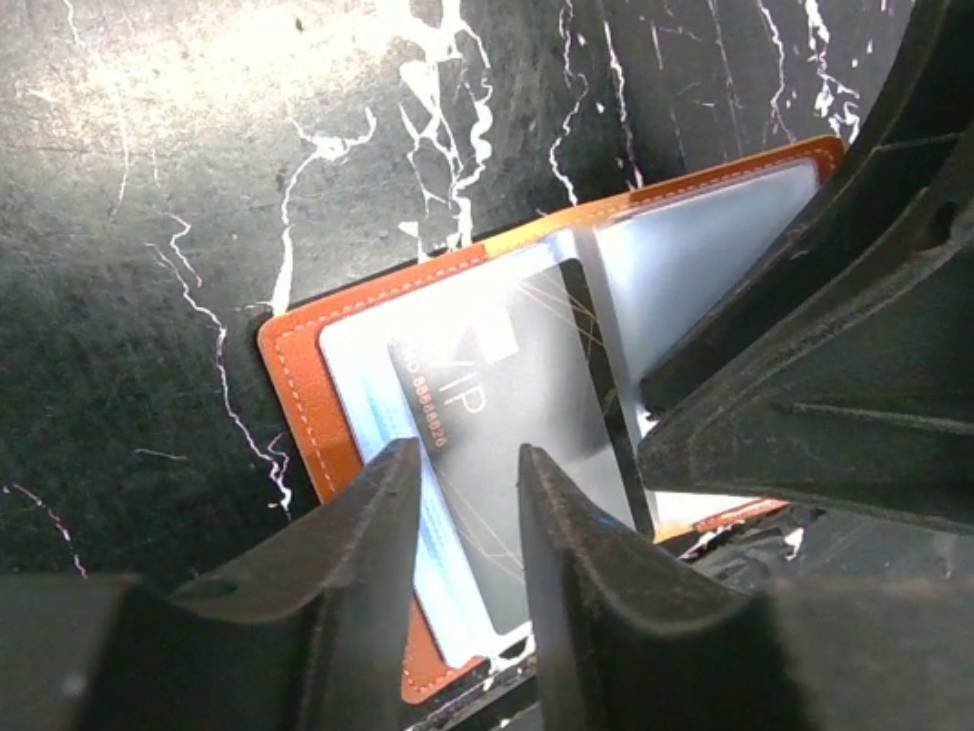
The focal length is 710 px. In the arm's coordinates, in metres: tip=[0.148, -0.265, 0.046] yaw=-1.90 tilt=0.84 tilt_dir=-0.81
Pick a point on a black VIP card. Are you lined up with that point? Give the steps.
Black VIP card: pixel (502, 377)
Spot straight below the gripper: (422, 438)
Offset right in the picture: about 0.020 m
Offset up in the picture: about 0.014 m
Picture right, in the arm's axes = (cos(yaw), sin(yaw)) = (cos(-1.90), sin(-1.90)) = (-0.323, -0.946)
Picture up, in the arm's axes = (-sin(yaw), cos(yaw)) = (0.946, -0.323)
Move = offset right * picture right + offset up * picture up = 0.020 * (-0.323, -0.946) + 0.014 * (0.946, -0.323) = (0.007, -0.023) m
Goal = tip + move = (0.148, -0.265) + (0.007, -0.023) = (0.155, -0.288) m
Length of the move = sqrt(0.007^2 + (-0.023)^2) = 0.024 m
Lined up (within 0.02 m)? 0.024 >= 0.02, so no
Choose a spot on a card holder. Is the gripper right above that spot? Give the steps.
Card holder: pixel (289, 337)
Spot straight below the gripper: (422, 438)
Offset right in the picture: about -0.030 m
Offset up in the picture: about 0.025 m
Picture right, in the arm's axes = (cos(yaw), sin(yaw)) = (cos(-1.90), sin(-1.90)) = (-0.323, -0.946)
Picture up, in the arm's axes = (-sin(yaw), cos(yaw)) = (0.946, -0.323)
Move = offset right * picture right + offset up * picture up = -0.030 * (-0.323, -0.946) + 0.025 * (0.946, -0.323) = (0.033, 0.020) m
Goal = tip + move = (0.148, -0.265) + (0.033, 0.020) = (0.181, -0.245) m
Length of the move = sqrt(0.033^2 + 0.020^2) = 0.039 m
Lined up (within 0.02 m)? 0.039 >= 0.02, so no
